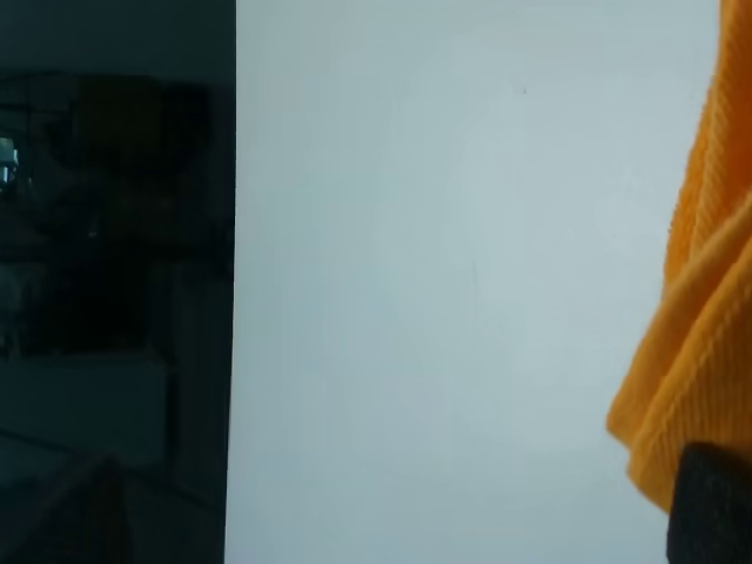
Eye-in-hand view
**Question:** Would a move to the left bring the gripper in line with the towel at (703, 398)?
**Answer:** no

